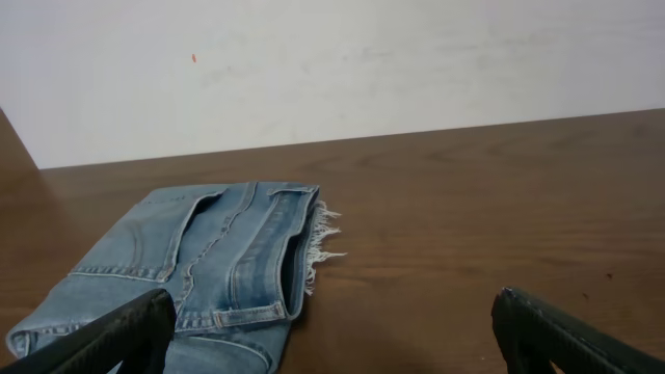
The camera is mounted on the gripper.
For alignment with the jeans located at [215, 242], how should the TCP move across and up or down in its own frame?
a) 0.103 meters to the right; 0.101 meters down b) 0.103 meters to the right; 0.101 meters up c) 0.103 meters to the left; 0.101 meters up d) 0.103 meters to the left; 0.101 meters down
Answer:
d
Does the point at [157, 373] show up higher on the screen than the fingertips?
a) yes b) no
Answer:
b
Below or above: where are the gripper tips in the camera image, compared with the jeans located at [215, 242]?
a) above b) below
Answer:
b
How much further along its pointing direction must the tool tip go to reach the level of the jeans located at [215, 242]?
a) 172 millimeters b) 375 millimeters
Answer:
a
